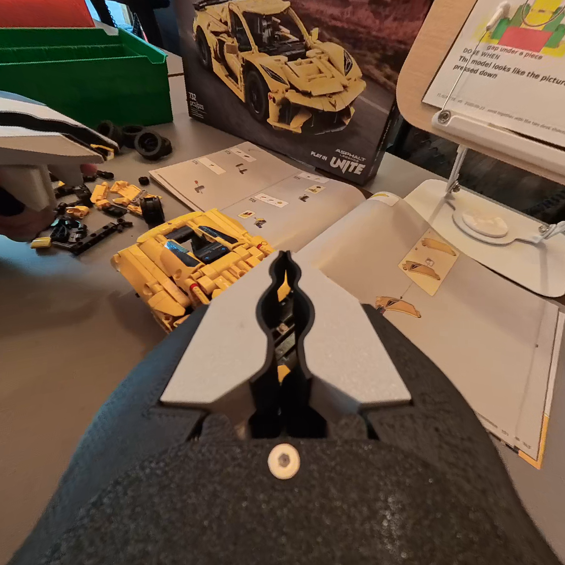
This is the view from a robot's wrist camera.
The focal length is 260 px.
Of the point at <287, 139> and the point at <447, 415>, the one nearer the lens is the point at <447, 415>.
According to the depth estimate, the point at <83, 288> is 0.259 meters from the camera.
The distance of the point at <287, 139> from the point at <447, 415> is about 0.470 meters.
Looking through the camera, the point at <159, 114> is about 0.490 meters away.
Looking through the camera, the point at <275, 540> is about 0.041 meters away.
